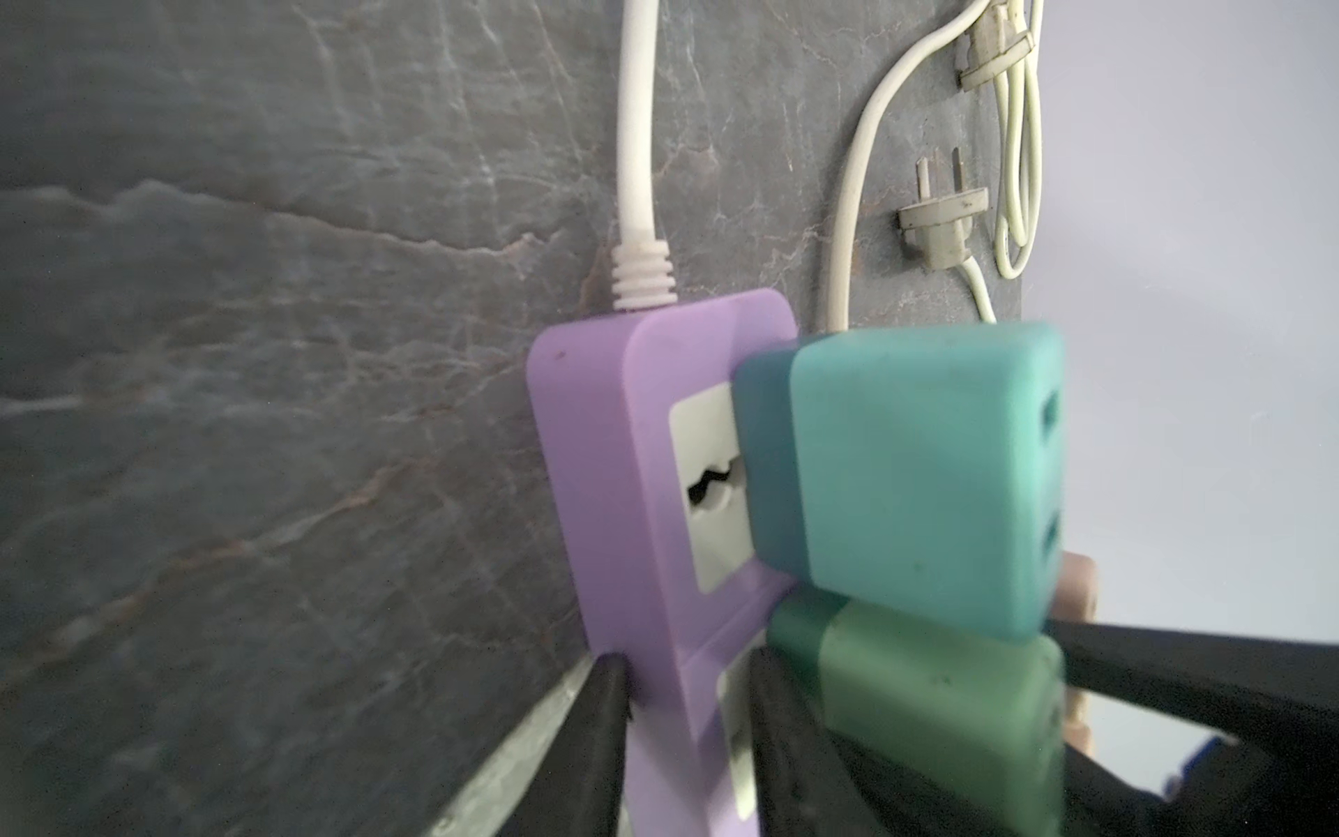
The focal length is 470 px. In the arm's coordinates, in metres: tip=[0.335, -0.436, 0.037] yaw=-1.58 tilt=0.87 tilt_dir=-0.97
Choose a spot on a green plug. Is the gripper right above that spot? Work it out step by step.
Green plug: pixel (935, 696)
Spot straight below the gripper: (674, 683)
Gap right in the picture: about 0.014 m
Gap up in the picture: about 0.009 m, ignoring height (the point only appears below the landing spot because of the viewpoint)
Picture right, in the arm's axes = (cos(yaw), sin(yaw)) = (cos(-1.58), sin(-1.58)) = (-0.009, -1.000)
Picture up, in the arm's axes = (-sin(yaw), cos(yaw)) = (1.000, -0.009)
Move = gap right * picture right + gap up * picture up = 0.014 * (-0.009, -1.000) + 0.009 * (1.000, -0.009) = (0.009, -0.014) m
New position = tip + move = (0.335, -0.436) + (0.009, -0.014) = (0.344, -0.450) m
Distance to move = sqrt(0.009^2 + (-0.014)^2) = 0.017 m
Lined up (within 0.02 m)? 0.017 < 0.02, so yes
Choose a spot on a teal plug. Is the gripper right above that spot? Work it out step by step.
Teal plug: pixel (921, 471)
Spot straight below the gripper: (674, 683)
Gap right in the picture: about 0.005 m
Gap up in the picture: about 0.043 m
Picture right, in the arm's axes = (cos(yaw), sin(yaw)) = (cos(-1.58), sin(-1.58)) = (-0.009, -1.000)
Picture up, in the arm's axes = (-sin(yaw), cos(yaw)) = (1.000, -0.009)
Move = gap right * picture right + gap up * picture up = 0.005 * (-0.009, -1.000) + 0.043 * (1.000, -0.009) = (0.043, -0.005) m
New position = tip + move = (0.335, -0.436) + (0.043, -0.005) = (0.378, -0.441) m
Distance to move = sqrt(0.043^2 + (-0.005)^2) = 0.043 m
Lined up (within 0.02 m)? 0.043 >= 0.02, so no
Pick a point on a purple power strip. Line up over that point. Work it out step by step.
Purple power strip: pixel (616, 464)
Spot straight below the gripper: (674, 683)
Gap right in the picture: about -0.017 m
Gap up in the picture: about 0.043 m
Picture right, in the arm's axes = (cos(yaw), sin(yaw)) = (cos(-1.58), sin(-1.58)) = (-0.009, -1.000)
Picture up, in the arm's axes = (-sin(yaw), cos(yaw)) = (1.000, -0.009)
Move = gap right * picture right + gap up * picture up = -0.017 * (-0.009, -1.000) + 0.043 * (1.000, -0.009) = (0.043, 0.017) m
New position = tip + move = (0.335, -0.436) + (0.043, 0.017) = (0.378, -0.419) m
Distance to move = sqrt(0.043^2 + 0.017^2) = 0.046 m
Lined up before moving (within 0.02 m)? 0.046 >= 0.02, so no
